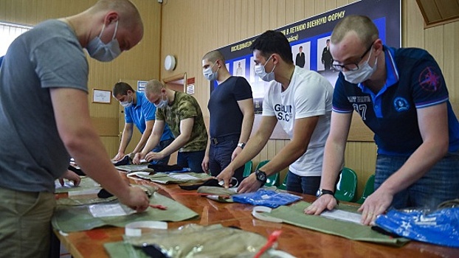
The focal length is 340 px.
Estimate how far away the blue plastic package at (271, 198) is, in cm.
142.1
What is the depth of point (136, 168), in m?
2.551
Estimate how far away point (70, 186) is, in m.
1.719
